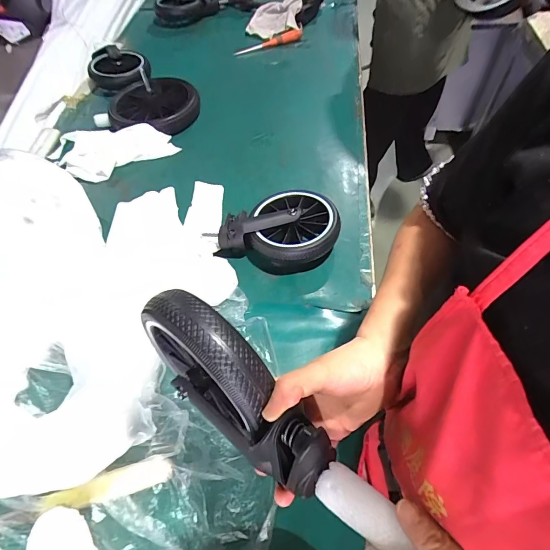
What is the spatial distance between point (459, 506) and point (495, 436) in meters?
0.061

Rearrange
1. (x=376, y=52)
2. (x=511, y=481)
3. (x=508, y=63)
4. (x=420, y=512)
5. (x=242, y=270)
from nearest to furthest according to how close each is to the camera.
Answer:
(x=511, y=481), (x=420, y=512), (x=242, y=270), (x=376, y=52), (x=508, y=63)

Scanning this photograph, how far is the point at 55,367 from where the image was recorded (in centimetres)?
53.3

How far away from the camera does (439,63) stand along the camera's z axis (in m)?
1.120

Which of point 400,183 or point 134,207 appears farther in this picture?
point 400,183

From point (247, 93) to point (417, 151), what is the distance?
96.1 centimetres

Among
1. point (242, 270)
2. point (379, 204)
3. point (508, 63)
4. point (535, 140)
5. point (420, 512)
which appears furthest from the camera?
point (379, 204)

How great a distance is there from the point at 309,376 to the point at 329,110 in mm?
794

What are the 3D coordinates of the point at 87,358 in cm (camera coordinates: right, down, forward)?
(-26.4, 11.7, 51.0)

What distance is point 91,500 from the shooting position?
0.449 meters

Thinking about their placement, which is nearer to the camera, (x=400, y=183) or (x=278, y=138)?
(x=278, y=138)

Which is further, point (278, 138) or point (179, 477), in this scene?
point (278, 138)

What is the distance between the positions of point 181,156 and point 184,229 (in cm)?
21.7

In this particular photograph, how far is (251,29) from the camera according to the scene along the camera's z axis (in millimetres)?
1061

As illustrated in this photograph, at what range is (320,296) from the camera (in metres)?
0.591

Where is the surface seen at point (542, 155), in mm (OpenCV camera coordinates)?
(149, -67, 200)

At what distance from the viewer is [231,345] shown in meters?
0.281

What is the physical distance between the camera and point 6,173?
0.671 meters

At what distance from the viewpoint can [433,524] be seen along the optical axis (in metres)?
0.234

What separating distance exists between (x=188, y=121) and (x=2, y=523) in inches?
30.93

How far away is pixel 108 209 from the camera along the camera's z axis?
0.740 metres

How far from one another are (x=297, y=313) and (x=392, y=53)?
882 mm

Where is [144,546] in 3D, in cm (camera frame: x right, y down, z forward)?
(-15.0, 31.2, 41.6)
